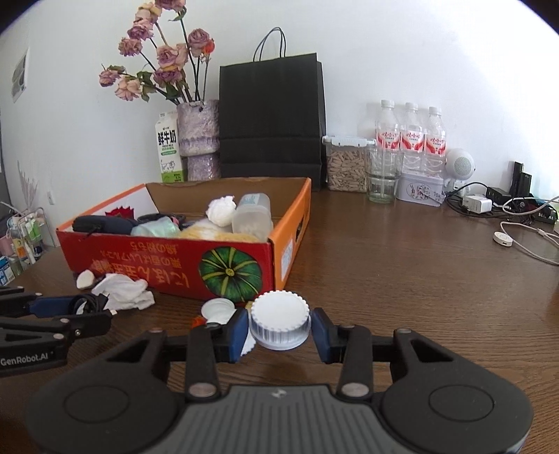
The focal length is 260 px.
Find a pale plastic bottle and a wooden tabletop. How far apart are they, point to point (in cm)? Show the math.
Pale plastic bottle: at (253, 218), depth: about 27.8 cm
Wooden tabletop: at (418, 279), depth: about 26.3 cm
Gap across the image: about 19.7 cm
Depth gap = 27.8 - 26.3 = 1.5 cm
Straight-line distance = sqrt(gap across the image^2 + depth gap^2) = sqrt(19.7^2 + 1.5^2) = 19.8 cm
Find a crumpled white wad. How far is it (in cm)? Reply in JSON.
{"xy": [220, 210], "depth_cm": 29.3}
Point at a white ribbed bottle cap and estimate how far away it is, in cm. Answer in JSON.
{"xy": [279, 323], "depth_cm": 13.5}
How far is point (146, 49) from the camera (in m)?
0.593
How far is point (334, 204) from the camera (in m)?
0.497
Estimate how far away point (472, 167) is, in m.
0.479
